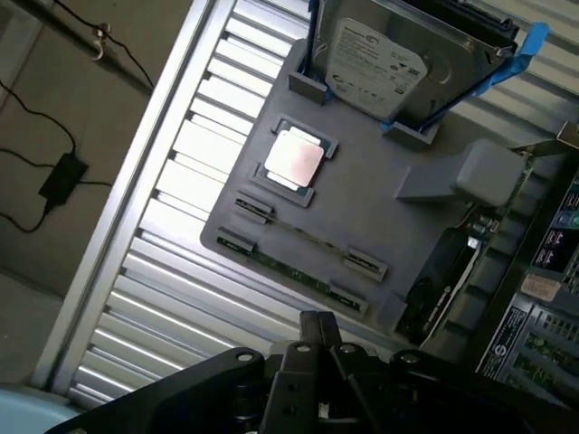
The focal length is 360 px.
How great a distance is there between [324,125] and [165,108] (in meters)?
0.150

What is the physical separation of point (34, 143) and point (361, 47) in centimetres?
135.4

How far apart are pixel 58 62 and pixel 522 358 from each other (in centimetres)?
147.5

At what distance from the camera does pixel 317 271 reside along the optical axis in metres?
0.322

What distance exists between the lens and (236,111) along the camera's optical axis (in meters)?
0.328

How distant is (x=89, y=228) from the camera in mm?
1204

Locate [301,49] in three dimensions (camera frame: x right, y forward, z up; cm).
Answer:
(1.2, 31.6, 15.4)

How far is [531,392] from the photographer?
0.895 ft

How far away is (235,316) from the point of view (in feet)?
1.104

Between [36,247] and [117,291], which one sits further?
[36,247]

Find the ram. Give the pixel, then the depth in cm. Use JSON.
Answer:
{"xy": [289, 268], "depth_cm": 32.3}

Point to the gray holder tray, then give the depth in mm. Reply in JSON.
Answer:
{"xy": [380, 226], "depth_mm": 320}

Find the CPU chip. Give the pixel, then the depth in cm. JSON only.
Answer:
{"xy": [295, 159], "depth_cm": 30.6}

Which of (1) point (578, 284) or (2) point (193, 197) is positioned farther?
(2) point (193, 197)

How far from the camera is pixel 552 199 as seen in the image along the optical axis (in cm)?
30.7

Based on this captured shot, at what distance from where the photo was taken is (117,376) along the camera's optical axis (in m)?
0.341

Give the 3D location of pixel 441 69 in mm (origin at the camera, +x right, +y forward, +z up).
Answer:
(86, 199, 86)

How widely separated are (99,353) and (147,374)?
0.172 feet

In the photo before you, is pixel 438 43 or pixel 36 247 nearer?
pixel 438 43

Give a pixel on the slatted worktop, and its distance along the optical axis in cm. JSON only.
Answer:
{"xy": [173, 263], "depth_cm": 33.6}

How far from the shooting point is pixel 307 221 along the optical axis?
321mm
